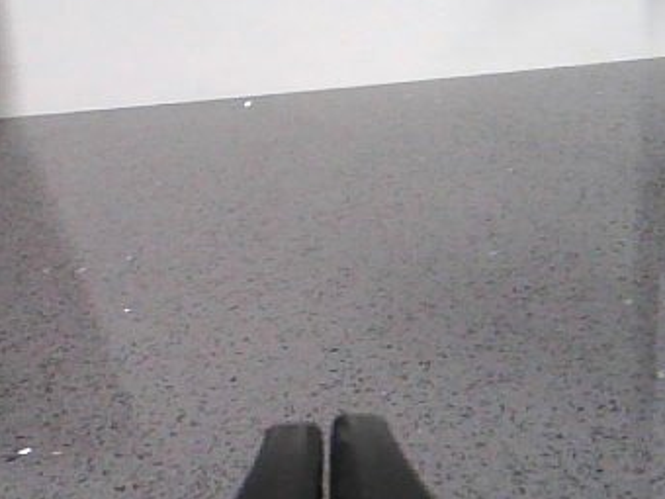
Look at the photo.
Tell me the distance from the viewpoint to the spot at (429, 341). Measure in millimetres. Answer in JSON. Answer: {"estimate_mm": 347}
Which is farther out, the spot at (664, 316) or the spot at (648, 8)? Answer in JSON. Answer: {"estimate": "spot at (648, 8)"}
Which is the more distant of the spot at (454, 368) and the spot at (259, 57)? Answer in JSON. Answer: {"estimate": "spot at (259, 57)"}
